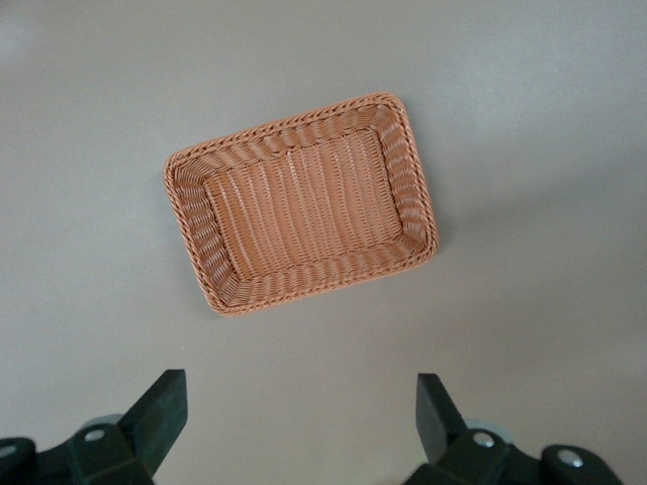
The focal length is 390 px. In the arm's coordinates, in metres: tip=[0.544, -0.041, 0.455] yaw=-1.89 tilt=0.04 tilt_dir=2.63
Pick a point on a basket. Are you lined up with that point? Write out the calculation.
Basket: pixel (422, 193)
Where the gripper would land: (322, 249)
Error right in the image ≈ 0.140 m
Error up in the image ≈ 0.082 m
Image right, in the arm's axes = (cos(yaw), sin(yaw)) = (cos(-1.89), sin(-1.89)) = (-0.314, -0.949)
Image up, in the arm's axes = (-sin(yaw), cos(yaw)) = (0.949, -0.314)
Move = error right * image right + error up * image up = 0.140 * (-0.314, -0.949) + 0.082 * (0.949, -0.314) = (0.034, -0.159) m
Target = tip + move = (0.544, -0.041) + (0.034, -0.159) = (0.578, -0.200) m
Length of the move = sqrt(0.034^2 + (-0.159)^2) = 0.163 m
Lined up (within 0.02 m)? 0.163 >= 0.02, so no
